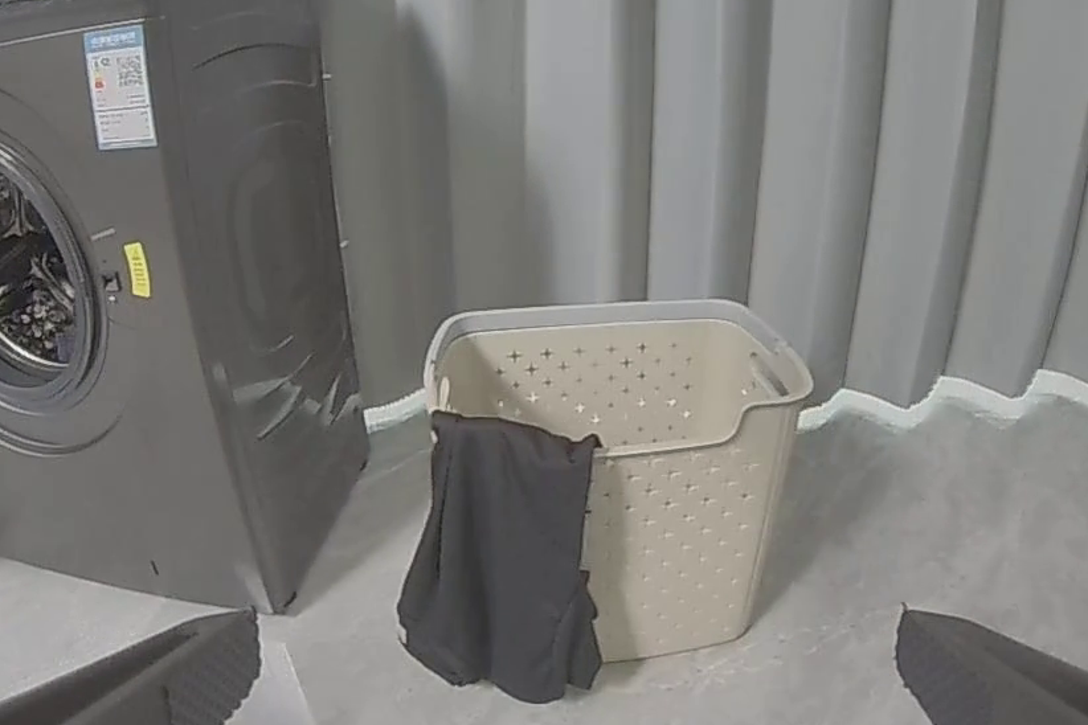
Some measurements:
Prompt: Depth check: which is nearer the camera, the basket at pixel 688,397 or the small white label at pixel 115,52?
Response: The small white label.

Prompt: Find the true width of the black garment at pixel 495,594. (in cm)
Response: 15.7 centimeters.

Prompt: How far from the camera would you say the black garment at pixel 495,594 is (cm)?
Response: 61.6 centimeters.

